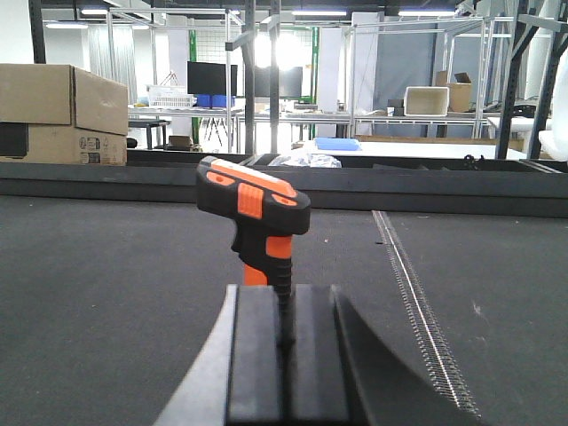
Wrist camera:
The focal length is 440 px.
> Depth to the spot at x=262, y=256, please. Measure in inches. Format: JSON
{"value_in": 15.1}
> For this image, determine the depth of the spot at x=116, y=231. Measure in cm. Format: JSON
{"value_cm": 76.6}
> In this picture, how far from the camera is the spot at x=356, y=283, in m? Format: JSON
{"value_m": 0.570}
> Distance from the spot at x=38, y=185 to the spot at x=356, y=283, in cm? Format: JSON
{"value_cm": 77.1}
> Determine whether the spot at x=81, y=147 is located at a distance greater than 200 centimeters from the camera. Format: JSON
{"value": false}
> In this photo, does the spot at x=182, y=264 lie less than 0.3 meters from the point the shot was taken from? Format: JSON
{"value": false}
